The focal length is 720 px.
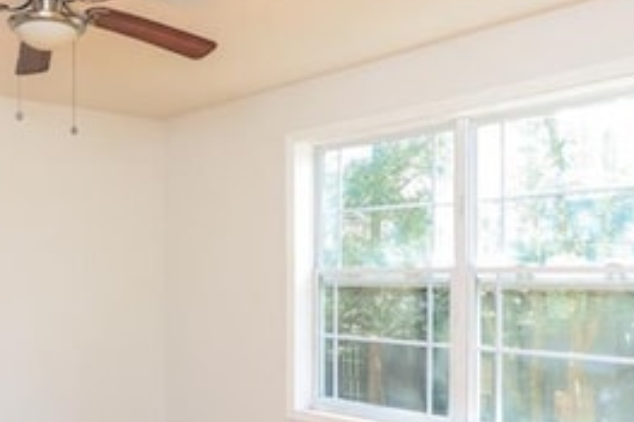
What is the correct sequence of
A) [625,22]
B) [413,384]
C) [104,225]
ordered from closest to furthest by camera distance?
[625,22]
[413,384]
[104,225]

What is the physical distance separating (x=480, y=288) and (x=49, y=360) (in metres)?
2.61

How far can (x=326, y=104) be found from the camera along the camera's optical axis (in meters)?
4.15

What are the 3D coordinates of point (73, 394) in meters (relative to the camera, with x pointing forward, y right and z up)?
(4.41, -1.59, -1.20)

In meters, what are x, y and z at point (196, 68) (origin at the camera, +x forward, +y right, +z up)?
(3.82, -0.65, 0.74)

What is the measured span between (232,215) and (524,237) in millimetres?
1834

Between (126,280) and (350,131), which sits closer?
(350,131)

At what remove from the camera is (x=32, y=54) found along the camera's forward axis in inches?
97.7

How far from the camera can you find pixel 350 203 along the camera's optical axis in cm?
423

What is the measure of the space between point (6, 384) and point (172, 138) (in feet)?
6.73

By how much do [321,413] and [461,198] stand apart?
1.40 meters

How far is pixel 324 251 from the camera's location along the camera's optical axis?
4.31 metres

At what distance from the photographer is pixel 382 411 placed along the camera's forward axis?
395cm

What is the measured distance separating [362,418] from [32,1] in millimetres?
2758

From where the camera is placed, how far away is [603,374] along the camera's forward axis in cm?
323

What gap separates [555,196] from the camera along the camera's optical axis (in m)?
3.44

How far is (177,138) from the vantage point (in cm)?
503

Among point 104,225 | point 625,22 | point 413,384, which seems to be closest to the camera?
point 625,22

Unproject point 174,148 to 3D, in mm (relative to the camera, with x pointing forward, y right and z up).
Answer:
(5048, -1018, 440)

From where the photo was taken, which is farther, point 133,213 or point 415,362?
point 133,213

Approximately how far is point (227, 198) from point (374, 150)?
3.46 ft

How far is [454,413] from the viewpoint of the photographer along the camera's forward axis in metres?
3.60

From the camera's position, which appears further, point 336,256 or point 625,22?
point 336,256
